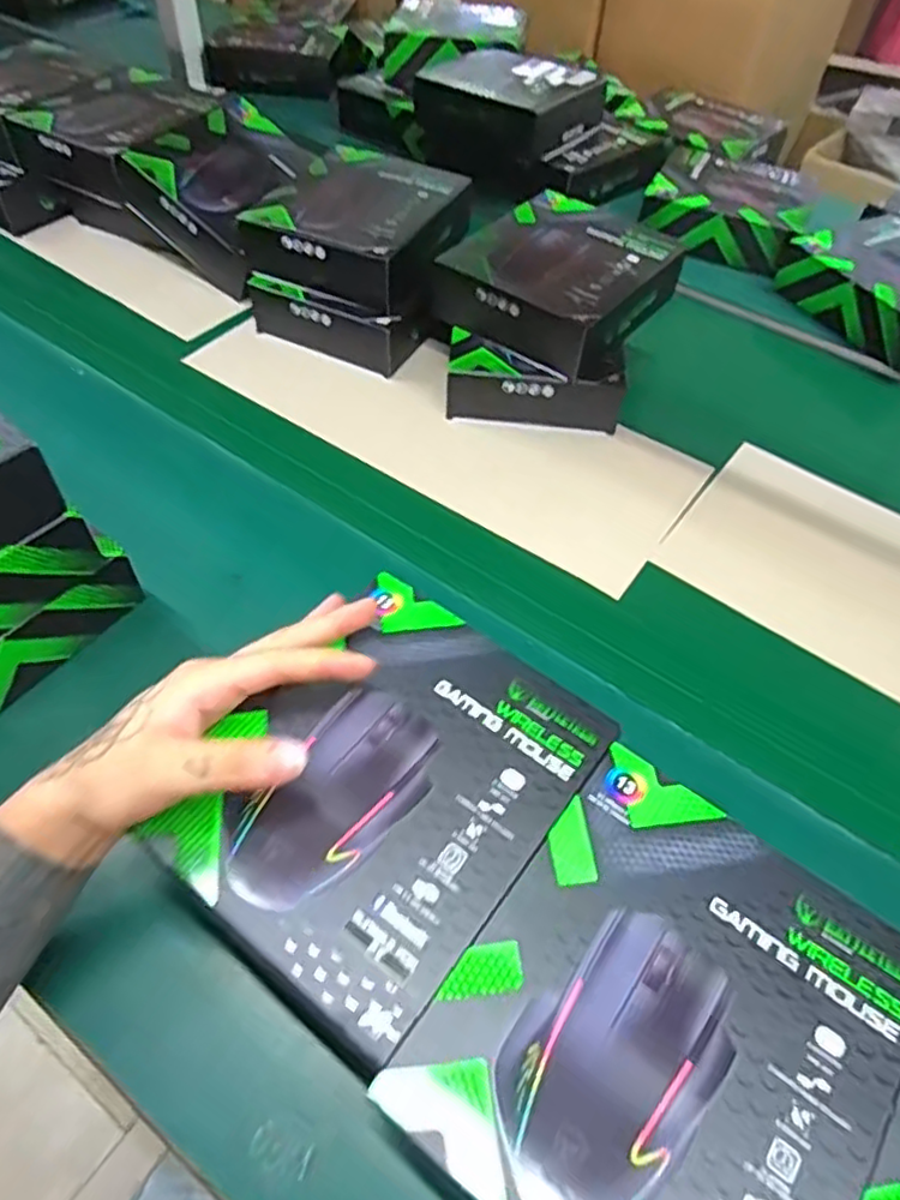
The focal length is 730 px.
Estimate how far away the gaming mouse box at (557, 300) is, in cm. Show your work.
Endpoints: (463, 240), (645, 321)
True span ≈ 18.3 cm
Span in pixels = √((645 − 463)² + (321 − 240)²) = 199 px
Depth = focal length × true span ÷ span in pixels = 730 × 18.3 ÷ 199 = 67.1 cm
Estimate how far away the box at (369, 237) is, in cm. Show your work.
Endpoints: (237, 228), (467, 228)
True span ≈ 22.5 cm
Span in pixels = 467 − 237 = 230 px
Depth = focal length × true span ÷ span in pixels = 730 × 22.5 ÷ 230 = 71.4 cm
